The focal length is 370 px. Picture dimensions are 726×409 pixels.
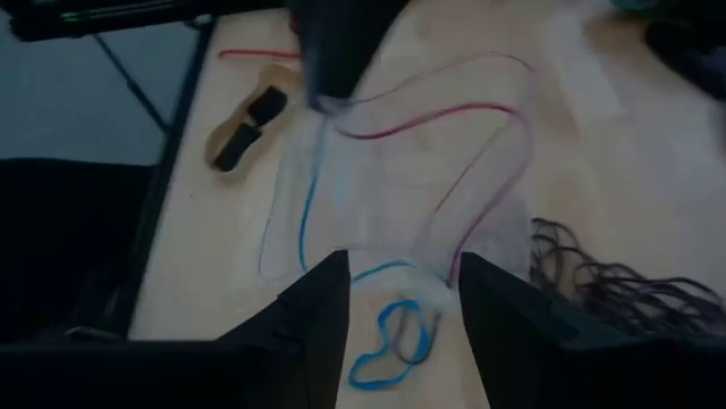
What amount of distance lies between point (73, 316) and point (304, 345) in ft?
0.89

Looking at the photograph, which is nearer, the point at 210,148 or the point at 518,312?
the point at 518,312

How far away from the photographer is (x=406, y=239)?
29.2 centimetres

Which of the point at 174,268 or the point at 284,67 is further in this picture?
the point at 284,67

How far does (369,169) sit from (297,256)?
0.322ft

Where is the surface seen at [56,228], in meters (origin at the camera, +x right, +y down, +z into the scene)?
(-0.286, 0.020, 0.336)

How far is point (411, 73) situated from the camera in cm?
38.2

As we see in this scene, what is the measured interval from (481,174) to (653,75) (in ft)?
0.65

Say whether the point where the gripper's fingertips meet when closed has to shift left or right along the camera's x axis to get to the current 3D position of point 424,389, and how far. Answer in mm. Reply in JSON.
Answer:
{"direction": "right", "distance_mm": 28}

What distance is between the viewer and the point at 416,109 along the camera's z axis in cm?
35.7

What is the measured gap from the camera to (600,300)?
24.0 centimetres

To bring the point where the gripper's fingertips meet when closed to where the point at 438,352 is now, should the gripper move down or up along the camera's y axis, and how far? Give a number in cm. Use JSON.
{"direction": "down", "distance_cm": 8.0}

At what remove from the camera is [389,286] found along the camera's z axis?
0.903ft

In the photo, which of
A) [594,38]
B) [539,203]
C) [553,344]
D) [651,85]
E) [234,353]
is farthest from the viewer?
[594,38]

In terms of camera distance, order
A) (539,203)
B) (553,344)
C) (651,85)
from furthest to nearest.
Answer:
(651,85), (539,203), (553,344)

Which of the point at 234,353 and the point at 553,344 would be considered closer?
the point at 234,353

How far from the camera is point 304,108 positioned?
1.229 ft

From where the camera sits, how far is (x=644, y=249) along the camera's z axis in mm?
265

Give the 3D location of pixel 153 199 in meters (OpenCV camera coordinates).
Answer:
(-0.198, -0.007, 0.342)

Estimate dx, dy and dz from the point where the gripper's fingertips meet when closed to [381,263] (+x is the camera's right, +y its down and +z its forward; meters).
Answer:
(0.002, 0.024, 0.176)

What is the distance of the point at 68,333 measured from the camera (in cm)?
23.4

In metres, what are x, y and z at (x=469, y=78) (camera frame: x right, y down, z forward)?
(0.104, -0.129, 0.368)

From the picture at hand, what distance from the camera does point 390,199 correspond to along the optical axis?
311mm

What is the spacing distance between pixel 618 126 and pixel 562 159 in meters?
0.06

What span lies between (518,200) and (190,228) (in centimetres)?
28.0

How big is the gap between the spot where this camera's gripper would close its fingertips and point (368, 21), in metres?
0.08

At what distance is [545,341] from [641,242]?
271mm
